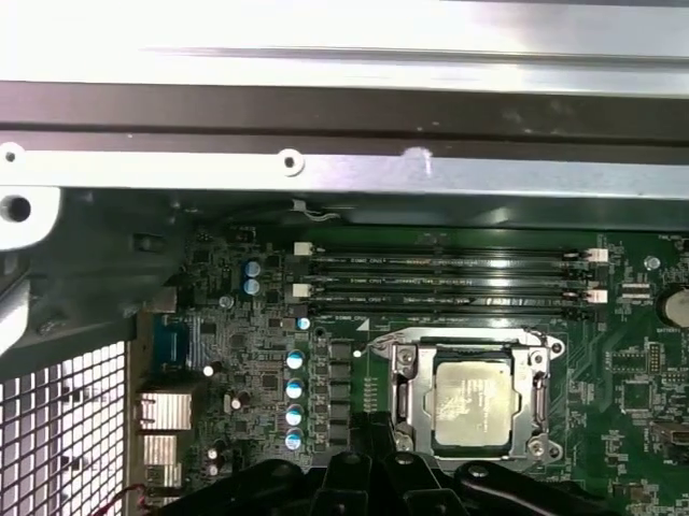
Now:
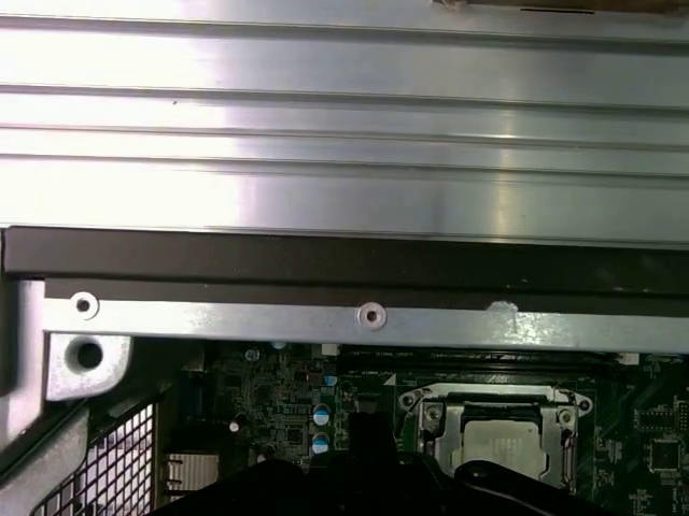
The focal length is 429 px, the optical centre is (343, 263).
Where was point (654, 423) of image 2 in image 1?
[625, 364]
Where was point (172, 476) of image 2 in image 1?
[146, 415]
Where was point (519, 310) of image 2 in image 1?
[433, 155]
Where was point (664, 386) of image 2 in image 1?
[635, 328]
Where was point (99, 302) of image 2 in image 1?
[26, 153]
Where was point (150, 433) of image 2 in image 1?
[121, 370]
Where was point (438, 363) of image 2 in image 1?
[410, 307]
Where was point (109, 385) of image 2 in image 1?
[39, 238]
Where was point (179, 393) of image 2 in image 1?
[153, 338]
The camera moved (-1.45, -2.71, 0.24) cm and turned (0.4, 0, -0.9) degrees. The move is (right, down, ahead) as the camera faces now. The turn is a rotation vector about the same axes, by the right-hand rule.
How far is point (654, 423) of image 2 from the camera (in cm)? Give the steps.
Same point in image 1: (625, 364)
Lens distortion: small
Without the rotation = (625, 364) rotated by (-0.4, 0, 0.9) degrees = (624, 372)
Disparity in y = 372 − 423 = -51 px
Pixels from centre = 372 − 263 = 109 px
Depth = (focal length × move down − pixels from centre × move ahead) / disparity = (429 × (-2.71) − 109 × 0.24) / (-51) = (-1162.59 − 26.16) / (-51) = -1188.75 / (-51) = 23.3 cm
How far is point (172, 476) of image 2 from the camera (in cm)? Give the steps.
Same point in image 1: (146, 415)
Lens distortion: small
Without the rotation = (146, 415) rotated by (-0.4, 0, 0.9) degrees = (143, 415)
Disparity in y = 415 − 476 = -61 px
Pixels from centre = 415 − 263 = 152 px
Depth = (focal length × move down − pixels from centre × move ahead) / disparity = (429 × (-2.71) − 152 × 0.24) / (-61) = (-1162.59 − 36.48) / (-61) = -1199.07 / (-61) = 19.7 cm
